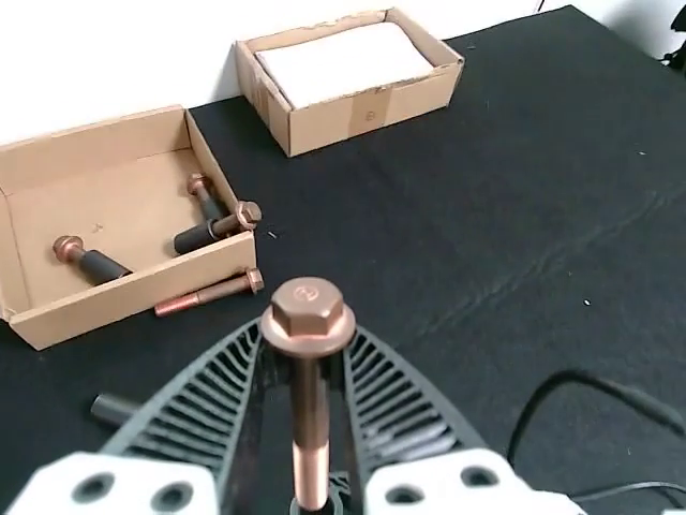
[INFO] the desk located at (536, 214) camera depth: 0.42 m
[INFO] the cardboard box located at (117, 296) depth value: 0.31 m
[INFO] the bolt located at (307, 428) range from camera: 0.13 m
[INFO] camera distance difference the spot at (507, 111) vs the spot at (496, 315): 0.14 m
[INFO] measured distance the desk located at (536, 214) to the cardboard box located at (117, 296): 0.33 m
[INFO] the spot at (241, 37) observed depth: 0.44 m
